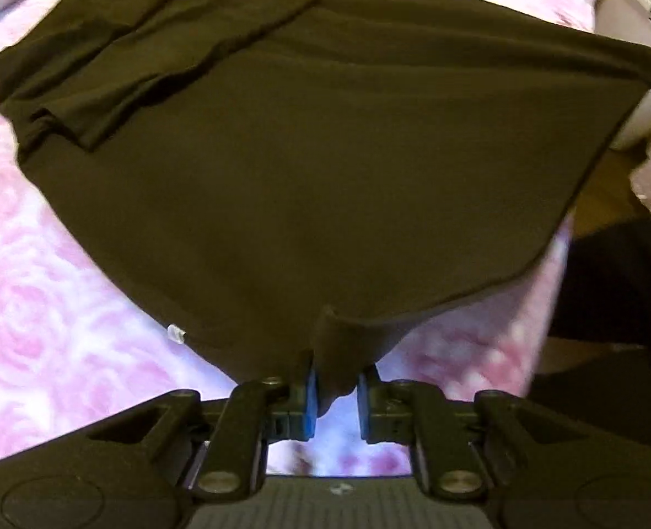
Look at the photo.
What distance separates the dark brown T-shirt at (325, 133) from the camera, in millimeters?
294mm
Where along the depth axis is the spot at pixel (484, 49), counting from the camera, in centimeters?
32.4cm
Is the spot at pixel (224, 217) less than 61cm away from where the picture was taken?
yes
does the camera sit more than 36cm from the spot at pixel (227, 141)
no
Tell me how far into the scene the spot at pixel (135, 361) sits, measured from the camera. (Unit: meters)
0.219m
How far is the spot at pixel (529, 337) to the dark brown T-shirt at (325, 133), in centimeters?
20.5cm
